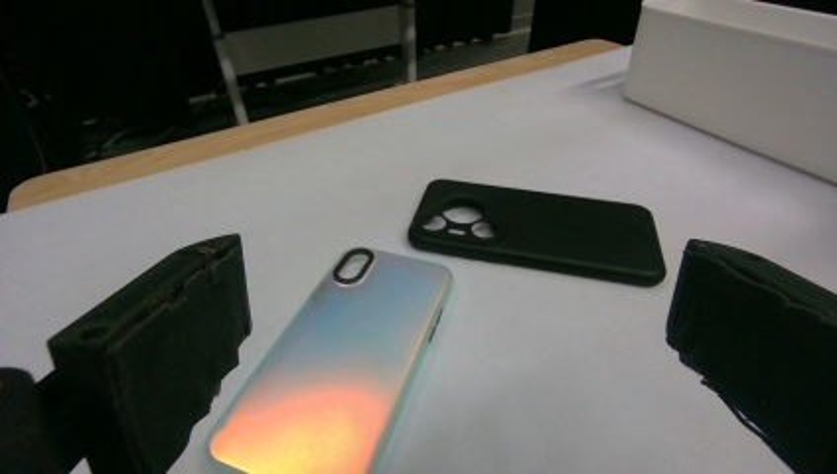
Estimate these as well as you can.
<question>What's the depth of the iridescent case @ 346,376 in this frame? Roughly is fine.</question>
<answer>213 mm</answer>
<question>How long is the black case @ 537,230 in actual size? Roughly is fine.</question>
<answer>161 mm</answer>
<question>Please identify which of the tray and the black case @ 537,230 is nearest the camera.</question>
<answer>The black case</answer>
